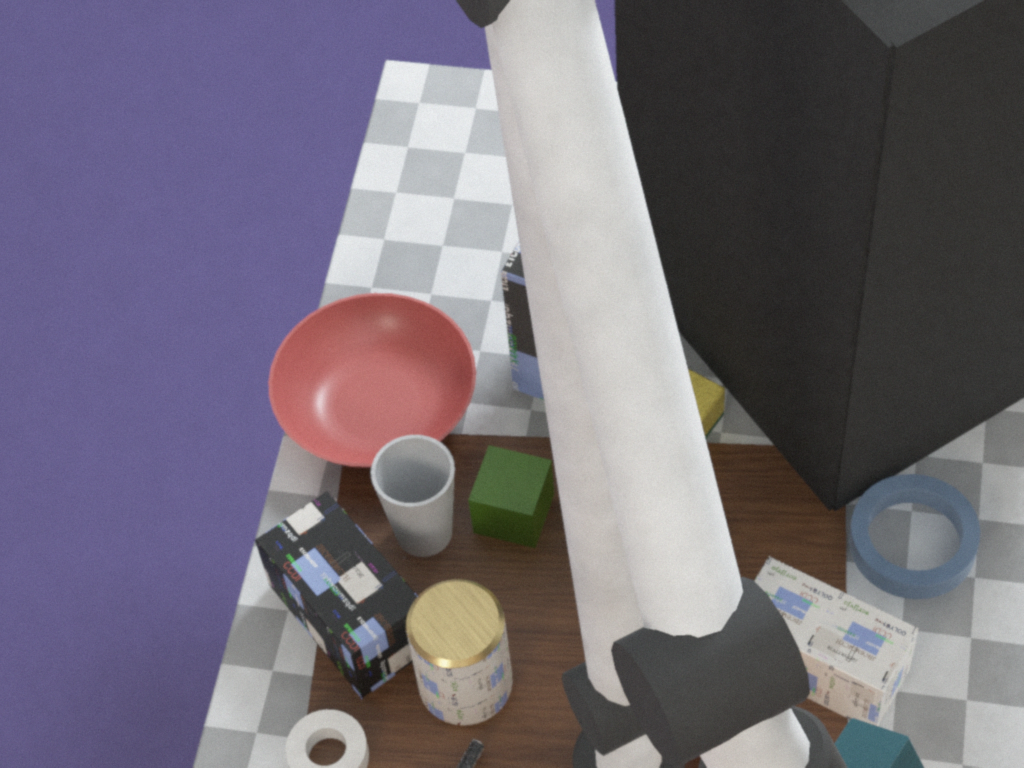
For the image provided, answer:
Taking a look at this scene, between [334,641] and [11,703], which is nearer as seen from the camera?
[334,641]

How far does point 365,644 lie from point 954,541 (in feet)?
1.604

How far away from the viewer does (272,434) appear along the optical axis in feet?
8.879

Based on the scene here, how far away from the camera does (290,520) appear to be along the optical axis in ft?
5.618

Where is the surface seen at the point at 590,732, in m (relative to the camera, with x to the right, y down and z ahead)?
(0.056, 0.247, 1.533)

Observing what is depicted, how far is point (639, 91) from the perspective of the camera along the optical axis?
1.693 meters

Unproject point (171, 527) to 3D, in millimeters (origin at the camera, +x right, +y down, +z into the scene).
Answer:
(-416, 175, 2640)

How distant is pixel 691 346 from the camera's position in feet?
6.148

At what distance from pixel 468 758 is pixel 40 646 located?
1.045 m

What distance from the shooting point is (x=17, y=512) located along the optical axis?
266.5 cm

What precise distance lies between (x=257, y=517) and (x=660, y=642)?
1.692m

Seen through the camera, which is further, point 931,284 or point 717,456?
point 717,456

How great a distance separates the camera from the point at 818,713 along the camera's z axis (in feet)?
5.508

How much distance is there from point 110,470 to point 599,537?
145.3 cm

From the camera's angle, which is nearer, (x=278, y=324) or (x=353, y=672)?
(x=353, y=672)

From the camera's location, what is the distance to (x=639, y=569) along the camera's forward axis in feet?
3.285

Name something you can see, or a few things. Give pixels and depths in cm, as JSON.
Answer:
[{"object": "box", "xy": [842, 643], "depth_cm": 163.0}]

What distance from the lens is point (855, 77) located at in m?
1.367
